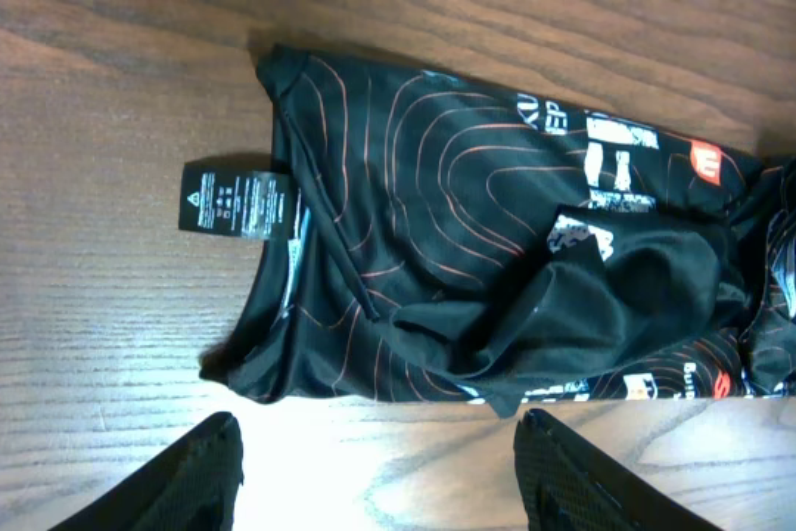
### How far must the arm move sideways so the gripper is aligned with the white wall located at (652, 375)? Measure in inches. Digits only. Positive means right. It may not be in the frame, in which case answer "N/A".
N/A

### Locate the jersey and estimate the distance from the camera (inches). It may not be in the frame, in which case answer "N/A".
(494, 251), 9.8 in

